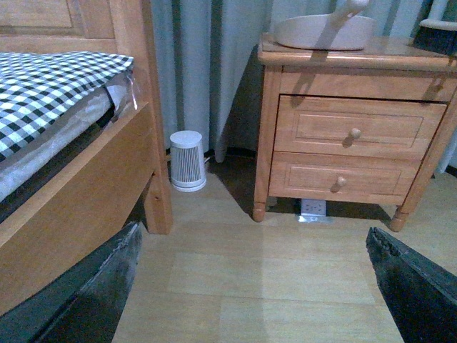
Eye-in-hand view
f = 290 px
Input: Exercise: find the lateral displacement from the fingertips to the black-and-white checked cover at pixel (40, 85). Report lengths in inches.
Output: Left 9.5 in
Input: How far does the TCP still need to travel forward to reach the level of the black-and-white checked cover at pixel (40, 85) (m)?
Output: About 0.281 m
